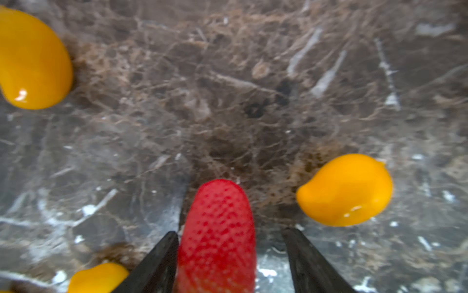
Prompt: If a plan requires the oval yellow fruit at x=346, y=193 to be right of the gripper in the camera view, is that requirement met?
Response: yes

Prompt: To carry something from the oval yellow fruit at x=346, y=193 over to the strawberry at x=217, y=256, which direction in the camera image does the arm travel, left or right?
Response: left

